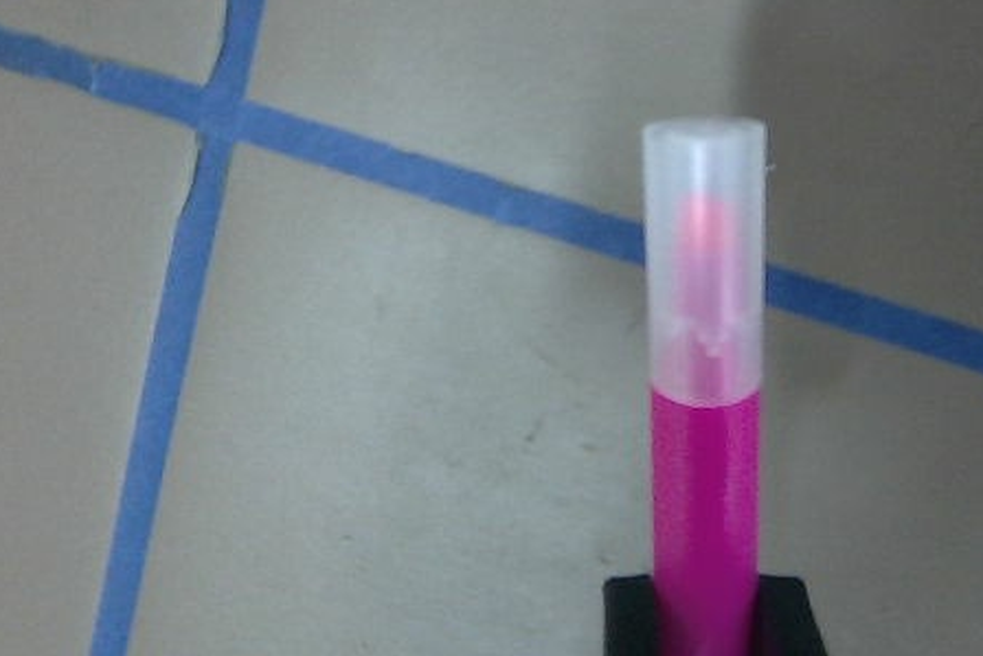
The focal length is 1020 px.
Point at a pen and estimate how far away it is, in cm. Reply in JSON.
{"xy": [703, 163], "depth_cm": 14.3}
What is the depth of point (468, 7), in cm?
23.1
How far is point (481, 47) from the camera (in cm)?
23.3
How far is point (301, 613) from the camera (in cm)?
27.3
